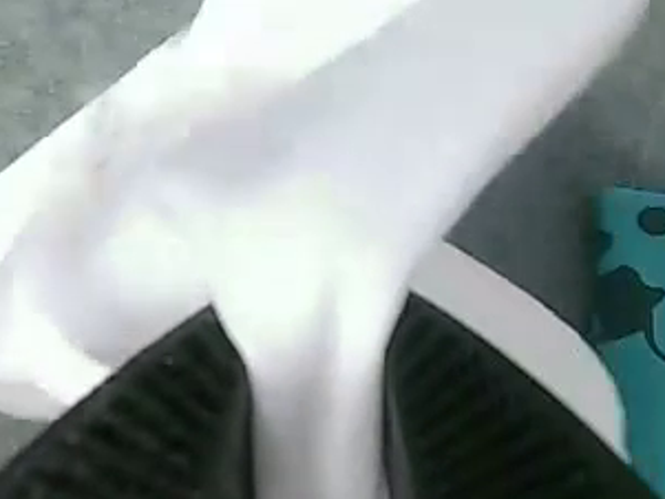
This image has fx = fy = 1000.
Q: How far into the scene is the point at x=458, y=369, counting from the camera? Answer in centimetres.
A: Estimated at 11.7 cm.
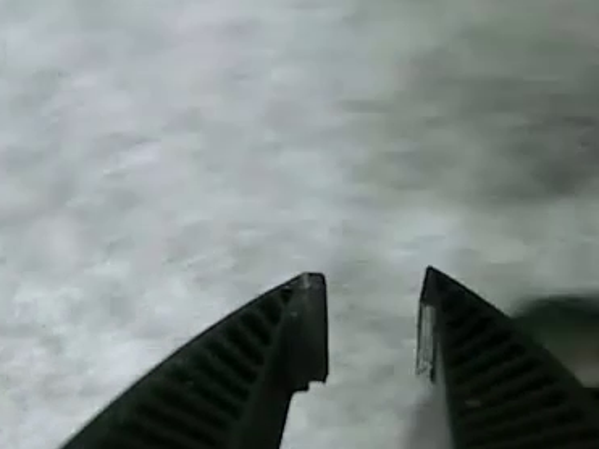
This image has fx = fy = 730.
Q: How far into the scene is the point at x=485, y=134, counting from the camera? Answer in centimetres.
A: Estimated at 12.9 cm.
